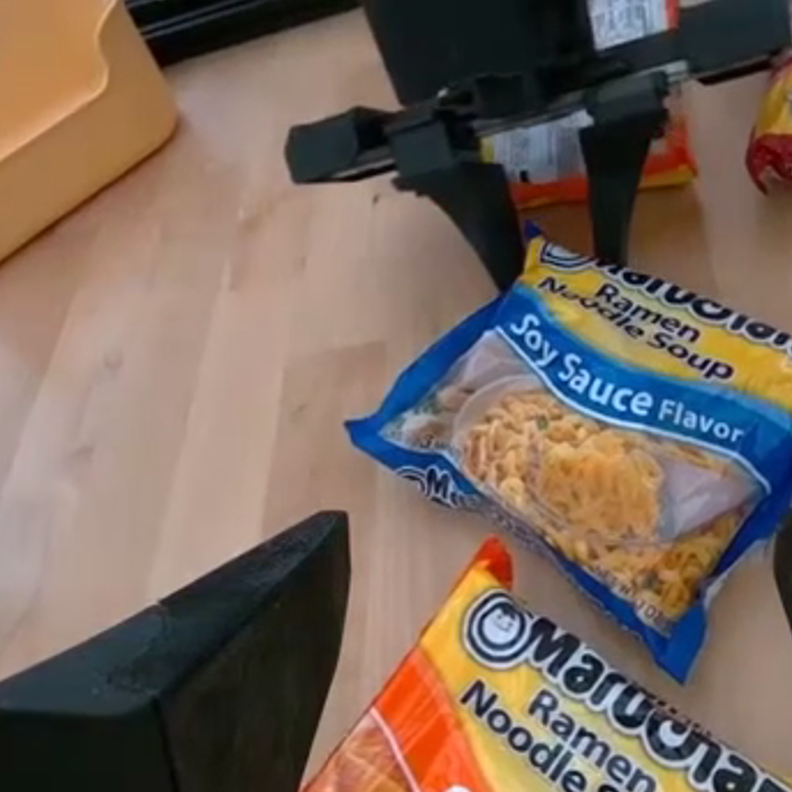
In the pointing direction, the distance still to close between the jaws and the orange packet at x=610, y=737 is 0.054m.
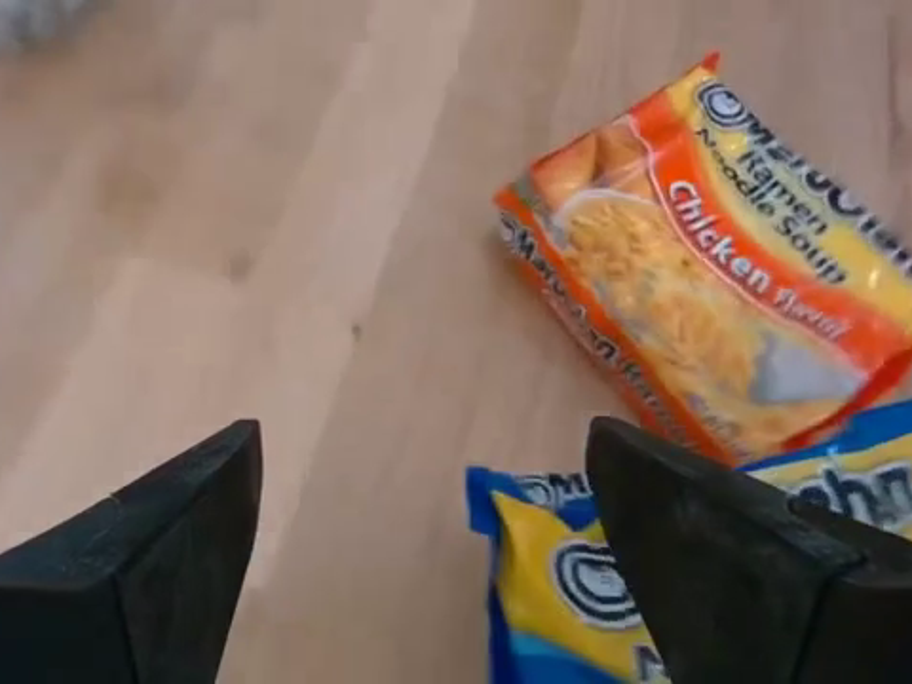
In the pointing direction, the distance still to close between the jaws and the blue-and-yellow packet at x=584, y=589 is 0.012m.
